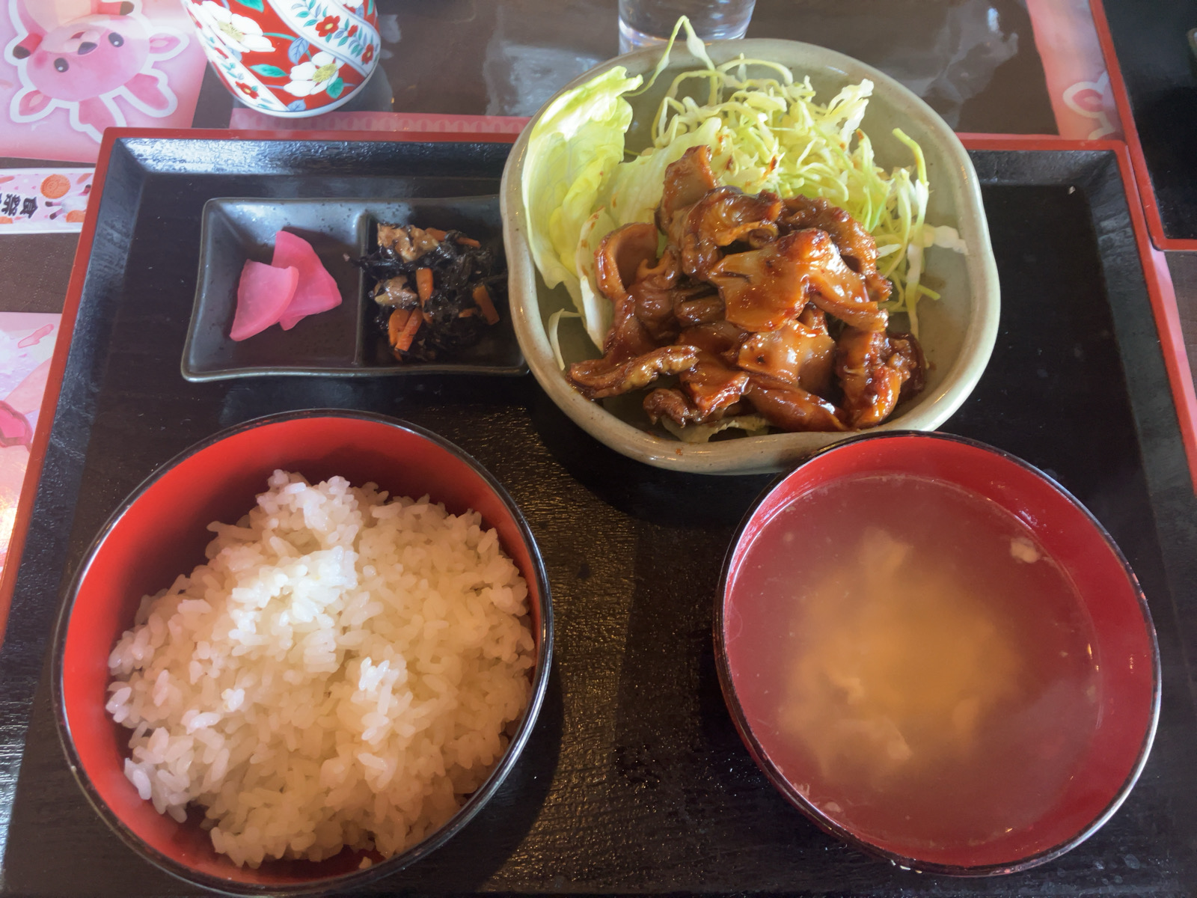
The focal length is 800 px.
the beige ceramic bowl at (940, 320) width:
15 cm
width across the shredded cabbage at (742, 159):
13 cm
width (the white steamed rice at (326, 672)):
11 cm
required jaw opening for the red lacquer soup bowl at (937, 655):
12 cm
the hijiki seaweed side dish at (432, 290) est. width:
5 cm
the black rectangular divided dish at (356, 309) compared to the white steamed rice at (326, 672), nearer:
the white steamed rice
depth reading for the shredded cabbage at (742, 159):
27 cm
